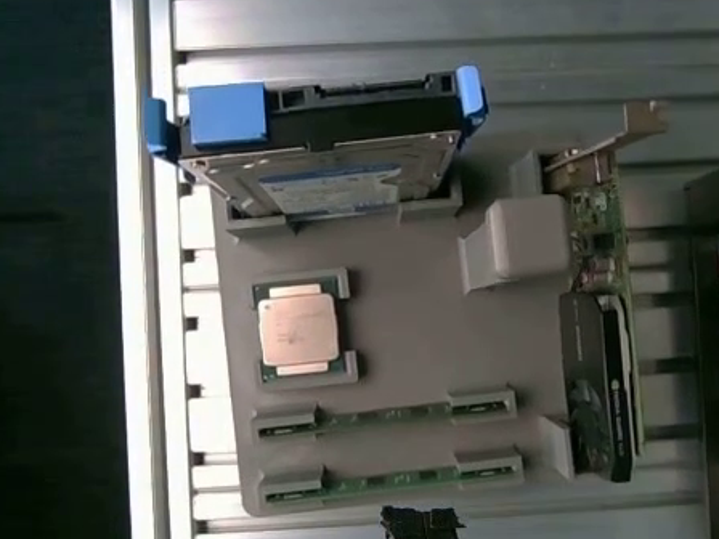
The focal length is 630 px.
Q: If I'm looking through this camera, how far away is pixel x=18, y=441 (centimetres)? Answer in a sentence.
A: Along the camera's viewing axis, pixel x=18, y=441 is 124 centimetres out.
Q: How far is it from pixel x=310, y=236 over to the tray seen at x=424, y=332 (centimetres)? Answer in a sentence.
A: The Euclidean distance from pixel x=310, y=236 to the tray seen at x=424, y=332 measures 9 centimetres.
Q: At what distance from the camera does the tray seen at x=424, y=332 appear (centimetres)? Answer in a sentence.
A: The camera's distance to the tray seen at x=424, y=332 comes out to 36 centimetres.
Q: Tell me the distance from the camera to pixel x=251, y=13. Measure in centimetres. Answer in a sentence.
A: Measured from the camera, pixel x=251, y=13 is 39 centimetres away.
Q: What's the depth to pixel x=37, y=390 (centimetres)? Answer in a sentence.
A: Relative to the camera, pixel x=37, y=390 sits at a depth of 124 centimetres.
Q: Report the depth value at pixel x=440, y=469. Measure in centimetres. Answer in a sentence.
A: In camera coordinates, pixel x=440, y=469 has a depth of 36 centimetres.
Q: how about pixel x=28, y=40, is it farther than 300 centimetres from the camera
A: no
